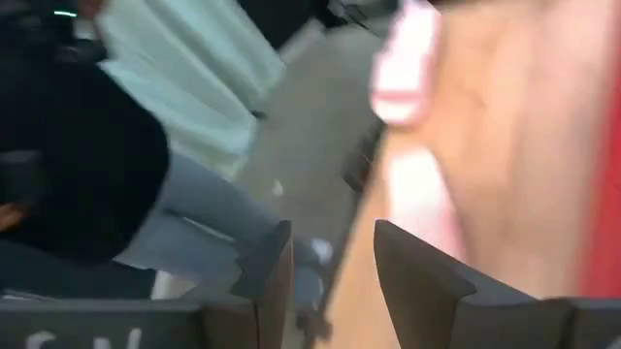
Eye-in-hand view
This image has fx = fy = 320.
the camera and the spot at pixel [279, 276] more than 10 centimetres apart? No
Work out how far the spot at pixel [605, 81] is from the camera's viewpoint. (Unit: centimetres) Its depth is about 40.0 centimetres.
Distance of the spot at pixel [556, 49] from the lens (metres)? Roughly 0.459 metres from the viewpoint.
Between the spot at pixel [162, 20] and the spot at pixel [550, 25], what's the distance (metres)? My estimate is 1.914 metres.
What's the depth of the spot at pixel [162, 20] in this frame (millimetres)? Somewhere near 1802 millimetres.
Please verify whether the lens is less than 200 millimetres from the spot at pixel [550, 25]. No
